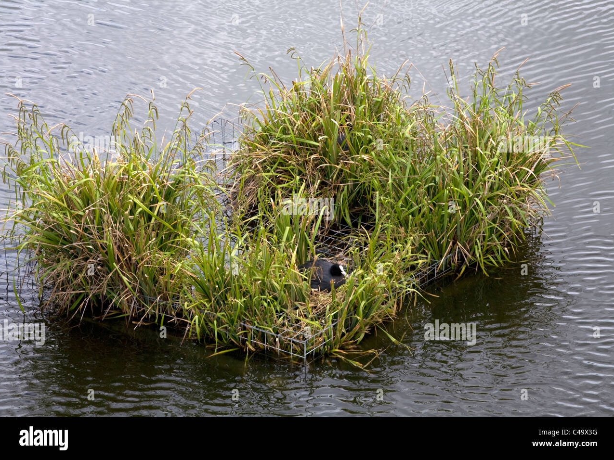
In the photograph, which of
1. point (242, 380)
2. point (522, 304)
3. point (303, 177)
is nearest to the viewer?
point (242, 380)

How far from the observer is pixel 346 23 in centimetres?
2106

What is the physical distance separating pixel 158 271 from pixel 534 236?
4016 mm

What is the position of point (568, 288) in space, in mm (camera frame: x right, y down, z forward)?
(2213, 498, 11318)

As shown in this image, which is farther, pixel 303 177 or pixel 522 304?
pixel 303 177

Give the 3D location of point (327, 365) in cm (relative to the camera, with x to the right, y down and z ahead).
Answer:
(15, 97, 959)

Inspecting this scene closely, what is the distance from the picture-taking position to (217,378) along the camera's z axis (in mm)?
9391

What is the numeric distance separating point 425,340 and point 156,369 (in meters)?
2.07

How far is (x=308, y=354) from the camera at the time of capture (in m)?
9.75

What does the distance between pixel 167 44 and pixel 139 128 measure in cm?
445

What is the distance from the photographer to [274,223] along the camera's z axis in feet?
37.5

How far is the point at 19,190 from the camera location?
40.2 feet

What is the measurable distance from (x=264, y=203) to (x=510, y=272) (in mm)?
2497

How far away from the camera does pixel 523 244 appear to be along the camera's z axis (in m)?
12.8

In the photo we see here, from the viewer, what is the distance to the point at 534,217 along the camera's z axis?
13.1m

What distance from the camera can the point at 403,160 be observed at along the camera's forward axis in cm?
1215

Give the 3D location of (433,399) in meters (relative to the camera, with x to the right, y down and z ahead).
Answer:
(0.83, 1.12, 8.81)

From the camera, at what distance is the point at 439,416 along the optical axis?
8.49 metres

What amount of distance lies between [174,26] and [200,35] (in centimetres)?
66

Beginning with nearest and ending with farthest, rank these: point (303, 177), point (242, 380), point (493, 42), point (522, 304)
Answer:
point (242, 380) < point (522, 304) < point (303, 177) < point (493, 42)

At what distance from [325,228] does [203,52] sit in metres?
7.67

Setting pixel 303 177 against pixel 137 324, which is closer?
pixel 137 324
